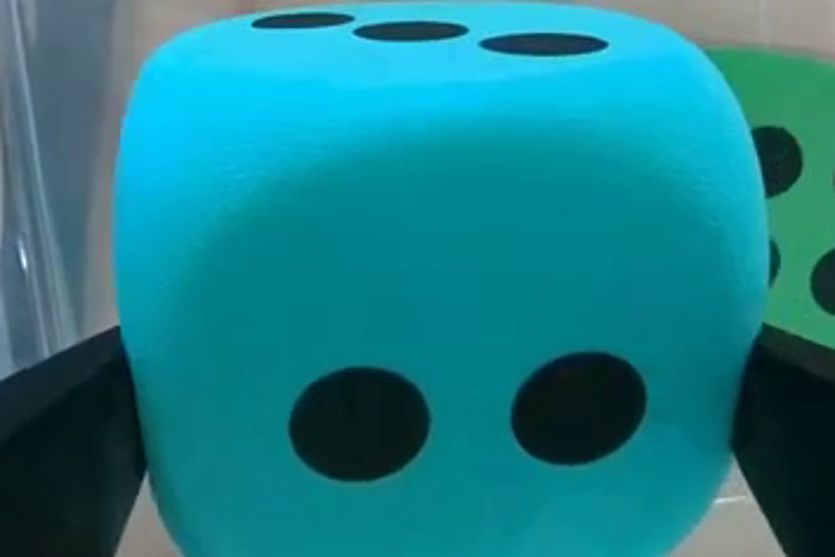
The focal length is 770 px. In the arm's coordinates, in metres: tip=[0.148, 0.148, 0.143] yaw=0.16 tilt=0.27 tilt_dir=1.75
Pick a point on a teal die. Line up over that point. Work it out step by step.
Teal die: pixel (423, 298)
Where the gripper would land: (443, 342)
Gap right in the image ≈ -0.005 m
Gap up in the image ≈ 0.012 m
Image right, in the arm's axes = (cos(yaw), sin(yaw)) = (cos(0.16), sin(0.16)) = (0.987, 0.159)
Image up, in the arm's axes = (-sin(yaw), cos(yaw)) = (-0.159, 0.987)
Move = gap right × image right + gap up × image up = -0.005 × (0.987, 0.159) + 0.012 × (-0.159, 0.987) = (-0.007, 0.011) m
New position = tip + move = (0.148, 0.148) + (-0.007, 0.011) = (0.141, 0.159) m
Length of the move = √((-0.007)² + 0.011²) = 0.013 m
Lined up before moving (within 0.02 m)? 0.013 < 0.02, so yes
